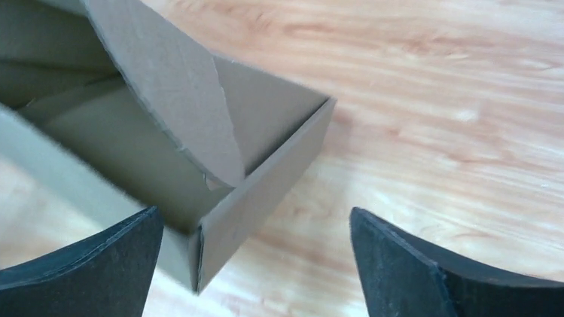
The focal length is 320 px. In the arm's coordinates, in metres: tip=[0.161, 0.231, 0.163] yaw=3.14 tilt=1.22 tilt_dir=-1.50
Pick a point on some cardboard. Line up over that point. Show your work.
Cardboard: pixel (172, 129)
Going straight down, the gripper lands at: (285, 254)
Gap right in the image: about -0.019 m
Gap up in the image: about 0.028 m
Image right, in the arm's axes = (cos(yaw), sin(yaw)) = (cos(3.14), sin(3.14)) = (-1.000, 0.002)
Image up, in the arm's axes = (-sin(yaw), cos(yaw)) = (-0.002, -1.000)
Move = gap right * image right + gap up * image up = -0.019 * (-1.000, 0.002) + 0.028 * (-0.002, -1.000) = (0.019, -0.028) m
Goal = tip + move = (0.161, 0.231) + (0.019, -0.028) = (0.180, 0.203) m
Distance to move = sqrt(0.019^2 + (-0.028)^2) = 0.034 m
Lined up already (within 0.02 m)? 0.034 >= 0.02, so no
